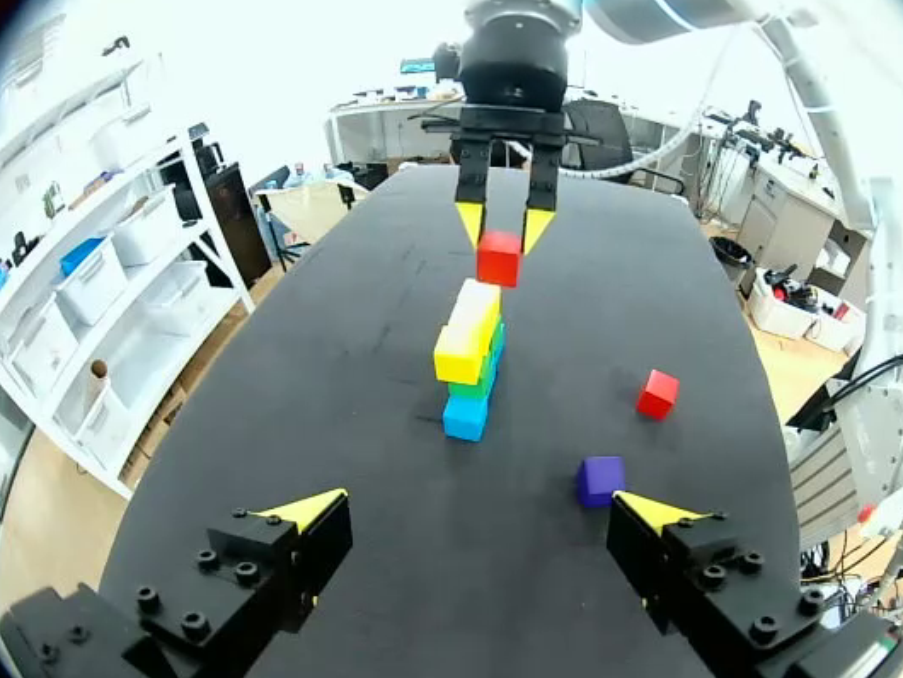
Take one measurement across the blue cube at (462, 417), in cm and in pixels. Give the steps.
Actual span ≈ 3.4 cm
Edge pixels: (443, 417), (486, 419)
Apparent span = √((486 − 443)² + (419 − 417)²) = 43 px
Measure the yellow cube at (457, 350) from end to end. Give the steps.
Actual span ≈ 4.0 cm
Edge pixels: (457, 327), (457, 382)
Apparent span = 382 − 327 = 55 px
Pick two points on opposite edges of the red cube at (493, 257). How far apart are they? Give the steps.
Actual span ≈ 3.0 cm
Edge pixels: (478, 256), (520, 261)
Apparent span = √((520 − 478)² + (261 − 256)²) = 42 px
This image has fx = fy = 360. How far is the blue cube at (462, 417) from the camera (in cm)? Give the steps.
Depth = focal length × actual span / apparent span = 360 × 3.4 / 43 = 28.5 cm
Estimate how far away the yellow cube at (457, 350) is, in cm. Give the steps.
Depth = focal length × actual span / apparent span = 360 × 4.0 / 55 = 26.2 cm
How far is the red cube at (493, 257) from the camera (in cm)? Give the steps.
Depth = focal length × actual span / apparent span = 360 × 3.0 / 42 = 25.7 cm
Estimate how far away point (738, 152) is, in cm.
158.4
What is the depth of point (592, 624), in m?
0.20
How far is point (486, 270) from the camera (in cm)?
25.5
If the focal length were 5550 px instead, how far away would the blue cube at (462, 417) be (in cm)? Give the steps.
Depth = focal length × actual span / apparent span = 5550 × 3.4 / 43 = 438.8 cm
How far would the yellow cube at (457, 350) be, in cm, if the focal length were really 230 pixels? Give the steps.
Depth = focal length × actual span / apparent span = 230 × 4.0 / 55 = 16.7 cm
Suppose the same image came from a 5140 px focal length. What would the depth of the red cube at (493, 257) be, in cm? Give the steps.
Depth = focal length × actual span / apparent span = 5140 × 3.0 / 42 = 367.1 cm
